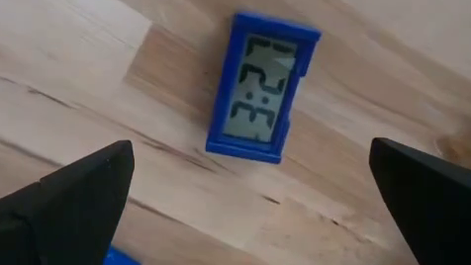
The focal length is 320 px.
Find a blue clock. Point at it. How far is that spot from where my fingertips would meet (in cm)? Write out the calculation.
Where the fingertips would meet: pixel (259, 149), depth ≈ 10.9 cm
Blue clock: pixel (262, 98), depth ≈ 14.8 cm
Forward = object depth - fingertip depth = 14.8 - 10.9 = 3.9 cm
Right of the fingertips ≈ 0.5 cm
Down from the fingertips ≈ -1.7 cm
Straight-line distance = √(forward² + right² + down²) = √(3.9² + 0.5² + (-1.7)²) = 4.3 cm
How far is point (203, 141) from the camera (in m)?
0.163
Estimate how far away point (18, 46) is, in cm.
14.4
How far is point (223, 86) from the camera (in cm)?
14.5
